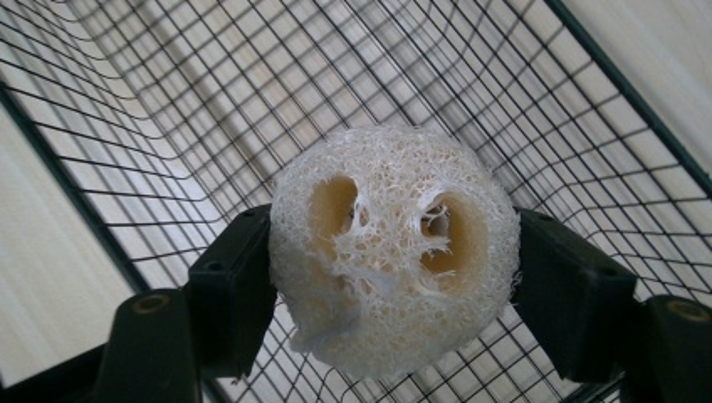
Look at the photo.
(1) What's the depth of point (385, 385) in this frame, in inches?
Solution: Around 7.0 in.
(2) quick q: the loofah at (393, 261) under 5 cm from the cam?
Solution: No
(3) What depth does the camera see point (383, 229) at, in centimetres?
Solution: 8.0 cm or so.
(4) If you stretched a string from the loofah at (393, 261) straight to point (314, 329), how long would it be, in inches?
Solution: I'd say 1.0 in.
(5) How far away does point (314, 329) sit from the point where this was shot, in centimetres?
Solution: 8.2 cm or so.
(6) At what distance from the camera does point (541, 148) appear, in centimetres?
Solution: Roughly 17.6 cm from the viewpoint.
